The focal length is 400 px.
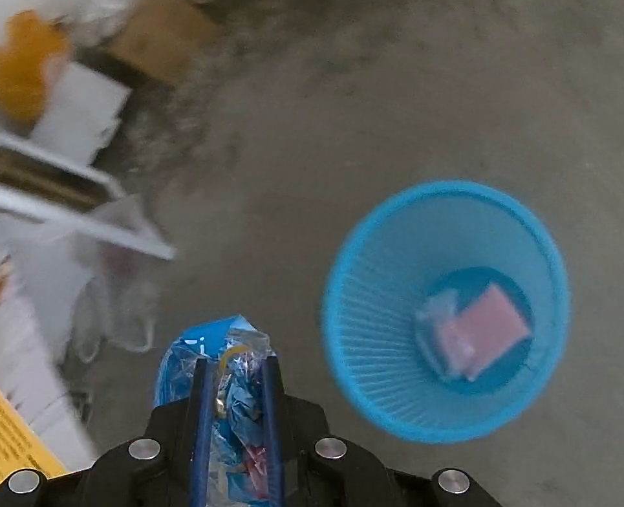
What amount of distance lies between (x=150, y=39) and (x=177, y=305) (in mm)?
856

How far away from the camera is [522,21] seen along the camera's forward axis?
0.594 metres

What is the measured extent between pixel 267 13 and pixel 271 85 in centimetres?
32.3

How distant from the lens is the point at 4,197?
0.612 metres

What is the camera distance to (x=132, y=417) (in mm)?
879

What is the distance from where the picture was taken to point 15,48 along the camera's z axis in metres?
1.088

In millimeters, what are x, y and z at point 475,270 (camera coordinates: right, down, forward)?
(222, 20, 507)

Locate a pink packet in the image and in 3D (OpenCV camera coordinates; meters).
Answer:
(484, 323), at (0.219, 0.083, 0.464)

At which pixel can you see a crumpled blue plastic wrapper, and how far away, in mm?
(231,368), 120 mm

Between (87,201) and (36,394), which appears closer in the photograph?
(36,394)

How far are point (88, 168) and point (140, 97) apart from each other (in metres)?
0.377

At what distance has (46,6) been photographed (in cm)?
127.7

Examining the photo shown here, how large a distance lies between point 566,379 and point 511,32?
59.9cm

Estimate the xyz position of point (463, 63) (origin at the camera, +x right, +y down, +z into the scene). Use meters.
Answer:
(0.297, -0.353, 0.653)

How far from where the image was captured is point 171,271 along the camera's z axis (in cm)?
95.9

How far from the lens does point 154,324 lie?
94.4 cm

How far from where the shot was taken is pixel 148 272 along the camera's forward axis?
1.015 m

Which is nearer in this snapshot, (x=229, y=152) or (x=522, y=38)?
(x=522, y=38)

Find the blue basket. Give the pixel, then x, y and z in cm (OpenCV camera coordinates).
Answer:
[367,355], at (6.4, 11.3, 43.4)

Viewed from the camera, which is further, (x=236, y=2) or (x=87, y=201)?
(x=87, y=201)
